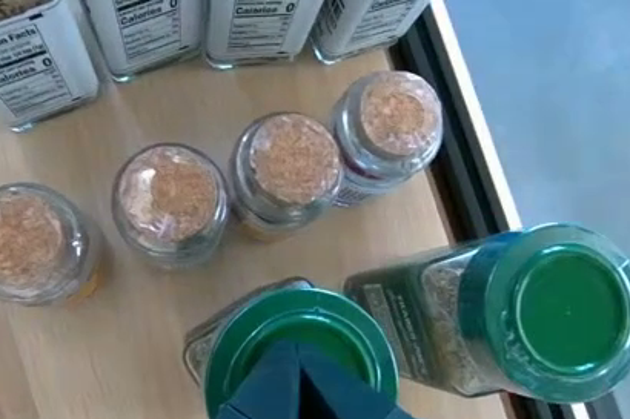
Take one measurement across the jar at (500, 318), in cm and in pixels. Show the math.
True size ≈ 4.0 cm
Endpoints: (481, 241), (519, 394)
Size in pixels = √((519 − 481)² + (394 − 241)²) = 158 px
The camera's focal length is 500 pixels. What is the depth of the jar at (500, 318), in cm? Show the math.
Depth = focal length × true size / size in pixels = 500 × 4.0 / 158 = 12.7 cm
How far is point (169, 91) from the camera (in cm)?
21.8
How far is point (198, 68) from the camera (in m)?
0.22
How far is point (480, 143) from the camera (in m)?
0.27
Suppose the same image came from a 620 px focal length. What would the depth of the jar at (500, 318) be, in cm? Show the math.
Depth = focal length × true size / size in pixels = 620 × 4.0 / 158 = 15.7 cm
